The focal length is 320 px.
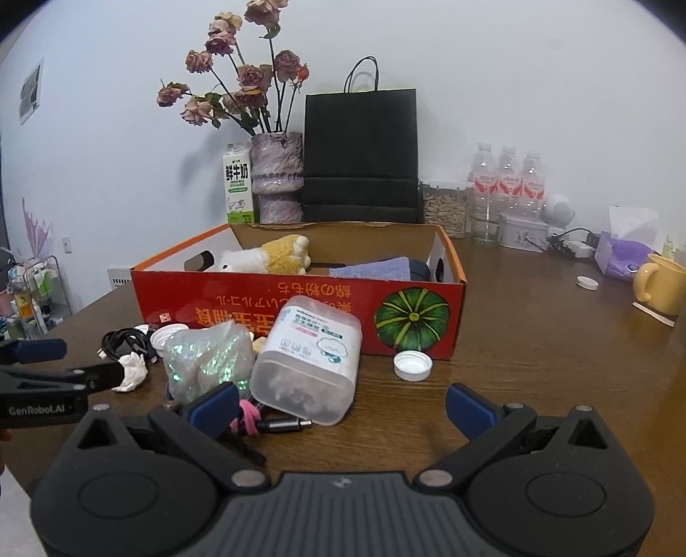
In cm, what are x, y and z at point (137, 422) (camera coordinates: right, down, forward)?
(-6.0, 3.3, 7.5)

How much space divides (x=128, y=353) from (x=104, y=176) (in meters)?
1.161

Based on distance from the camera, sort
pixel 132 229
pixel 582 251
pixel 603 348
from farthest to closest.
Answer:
pixel 132 229, pixel 582 251, pixel 603 348

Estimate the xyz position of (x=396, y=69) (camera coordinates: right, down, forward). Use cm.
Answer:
(12.7, -58.1, 60.3)

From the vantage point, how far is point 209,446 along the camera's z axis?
0.216ft

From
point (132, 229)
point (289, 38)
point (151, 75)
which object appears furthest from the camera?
point (132, 229)

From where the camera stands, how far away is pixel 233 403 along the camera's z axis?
11.9cm

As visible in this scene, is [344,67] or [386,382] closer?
[386,382]

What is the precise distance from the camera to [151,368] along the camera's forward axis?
0.830ft

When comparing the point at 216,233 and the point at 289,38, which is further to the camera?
the point at 289,38

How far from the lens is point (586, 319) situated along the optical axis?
0.315 metres

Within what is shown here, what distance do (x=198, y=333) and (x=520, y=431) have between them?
194mm

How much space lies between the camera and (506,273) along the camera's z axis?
459mm

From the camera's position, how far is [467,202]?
615mm

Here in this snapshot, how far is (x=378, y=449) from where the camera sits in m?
0.182

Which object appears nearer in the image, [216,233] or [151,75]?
[216,233]

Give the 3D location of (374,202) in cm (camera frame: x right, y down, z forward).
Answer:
(6.5, -23.1, 65.8)

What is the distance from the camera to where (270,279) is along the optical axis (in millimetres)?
253

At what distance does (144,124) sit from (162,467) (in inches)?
47.31

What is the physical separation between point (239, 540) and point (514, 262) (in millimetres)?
582

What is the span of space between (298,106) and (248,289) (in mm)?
668

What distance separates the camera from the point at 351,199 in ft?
2.195

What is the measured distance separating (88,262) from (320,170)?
1257mm
